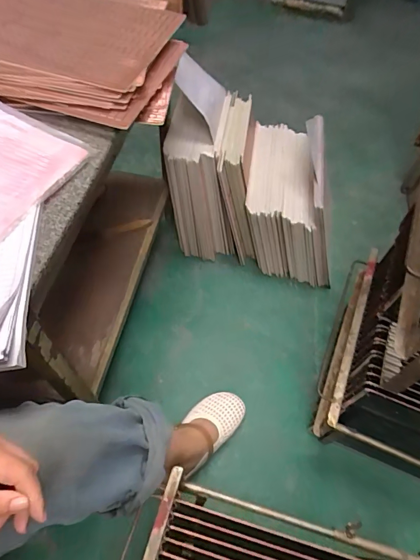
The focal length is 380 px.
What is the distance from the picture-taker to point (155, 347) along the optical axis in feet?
2.94

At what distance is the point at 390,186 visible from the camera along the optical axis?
1.20 metres

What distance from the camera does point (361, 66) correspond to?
1511 millimetres

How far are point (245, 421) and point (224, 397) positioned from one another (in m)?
0.07

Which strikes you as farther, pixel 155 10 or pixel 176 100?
pixel 176 100

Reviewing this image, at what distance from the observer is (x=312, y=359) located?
88.9 cm

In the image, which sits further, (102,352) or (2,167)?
(102,352)

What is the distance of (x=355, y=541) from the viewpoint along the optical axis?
559 mm

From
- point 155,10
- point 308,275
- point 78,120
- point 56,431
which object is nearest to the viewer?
point 56,431

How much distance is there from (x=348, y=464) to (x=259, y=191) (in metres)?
0.63

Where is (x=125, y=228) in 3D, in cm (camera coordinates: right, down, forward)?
(-19.6, -11.9, 86.7)

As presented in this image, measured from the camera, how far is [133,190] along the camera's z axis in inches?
36.04

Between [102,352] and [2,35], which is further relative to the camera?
[102,352]

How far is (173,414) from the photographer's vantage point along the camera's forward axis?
31.98 inches

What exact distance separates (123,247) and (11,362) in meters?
0.53

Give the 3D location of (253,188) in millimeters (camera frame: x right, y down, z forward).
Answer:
(103, -219, 900)

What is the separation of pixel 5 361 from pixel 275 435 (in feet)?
2.02

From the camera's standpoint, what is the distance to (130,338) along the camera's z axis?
888mm

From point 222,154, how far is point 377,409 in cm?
58.1

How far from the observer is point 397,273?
0.63 metres

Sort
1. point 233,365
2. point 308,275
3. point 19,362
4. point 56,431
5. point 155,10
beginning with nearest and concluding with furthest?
1. point 19,362
2. point 56,431
3. point 155,10
4. point 233,365
5. point 308,275

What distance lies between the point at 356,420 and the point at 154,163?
37.17 inches

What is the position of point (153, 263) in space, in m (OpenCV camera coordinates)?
(-0.153, -0.045, 1.011)
